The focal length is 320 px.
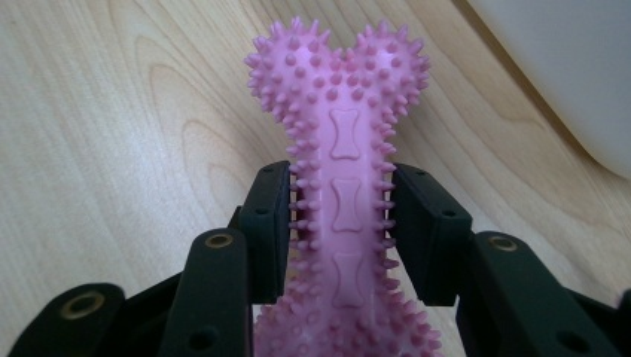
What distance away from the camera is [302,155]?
3.73 inches

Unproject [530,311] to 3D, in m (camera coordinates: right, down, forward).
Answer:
(0.035, 0.021, 0.052)

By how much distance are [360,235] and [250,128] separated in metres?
0.069

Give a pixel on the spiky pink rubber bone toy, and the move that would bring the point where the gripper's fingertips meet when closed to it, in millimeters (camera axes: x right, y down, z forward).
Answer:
(344, 194), offset (-1, -2, -22)

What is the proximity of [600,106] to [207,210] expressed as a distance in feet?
0.481

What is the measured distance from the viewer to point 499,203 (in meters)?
0.133

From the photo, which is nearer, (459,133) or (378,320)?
(378,320)

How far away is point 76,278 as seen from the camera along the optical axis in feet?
0.398

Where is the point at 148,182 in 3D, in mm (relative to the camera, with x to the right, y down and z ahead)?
(-66, 2, 128)

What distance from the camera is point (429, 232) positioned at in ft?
0.249

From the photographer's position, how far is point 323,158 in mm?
92

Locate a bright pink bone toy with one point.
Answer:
[343, 171]

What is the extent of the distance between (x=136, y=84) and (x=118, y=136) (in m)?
0.023

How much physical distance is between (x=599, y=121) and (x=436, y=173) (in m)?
0.058

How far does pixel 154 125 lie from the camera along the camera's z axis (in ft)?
0.434

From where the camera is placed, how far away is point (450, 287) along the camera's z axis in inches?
3.09

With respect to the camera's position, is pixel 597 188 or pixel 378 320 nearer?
pixel 378 320

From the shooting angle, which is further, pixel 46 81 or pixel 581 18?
pixel 46 81

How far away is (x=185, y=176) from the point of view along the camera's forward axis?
129 mm
